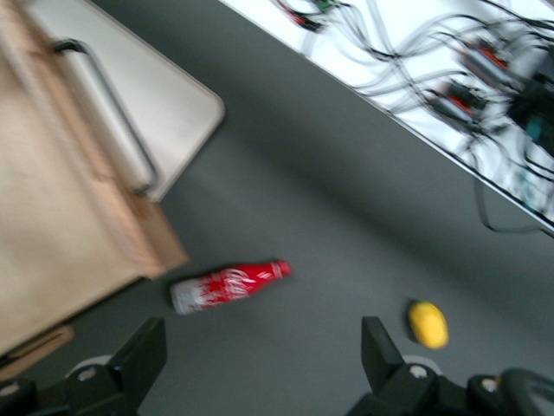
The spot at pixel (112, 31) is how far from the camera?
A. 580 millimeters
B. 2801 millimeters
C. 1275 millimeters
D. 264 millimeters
A. 580 millimeters
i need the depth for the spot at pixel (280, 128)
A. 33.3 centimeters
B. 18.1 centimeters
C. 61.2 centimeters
C. 61.2 centimeters
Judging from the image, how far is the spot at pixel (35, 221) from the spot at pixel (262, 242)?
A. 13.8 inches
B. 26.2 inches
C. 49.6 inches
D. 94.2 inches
A. 13.8 inches
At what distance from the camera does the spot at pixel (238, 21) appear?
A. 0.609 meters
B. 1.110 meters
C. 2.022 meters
A. 0.609 meters
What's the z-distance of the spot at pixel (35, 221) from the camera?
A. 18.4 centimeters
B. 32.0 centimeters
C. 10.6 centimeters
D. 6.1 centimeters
B. 32.0 centimeters
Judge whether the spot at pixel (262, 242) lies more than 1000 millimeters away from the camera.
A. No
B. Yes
A. No
